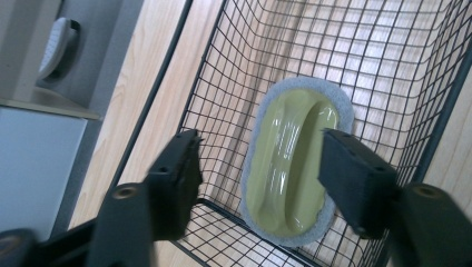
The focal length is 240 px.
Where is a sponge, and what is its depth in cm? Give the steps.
Position in the image: (287, 204)
Endpoints: (277, 244), (311, 77)
Span in the image = √((311 − 277)² + (244 − 77)²) = 170 px
Physical span ≈ 13.6 cm
Depth = focal length × physical span ÷ span in the image = 240 × 13.6 ÷ 170 = 19.2 cm
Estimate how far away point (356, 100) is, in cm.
19.9
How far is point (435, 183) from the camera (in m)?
0.170
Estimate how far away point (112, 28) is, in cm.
138.8
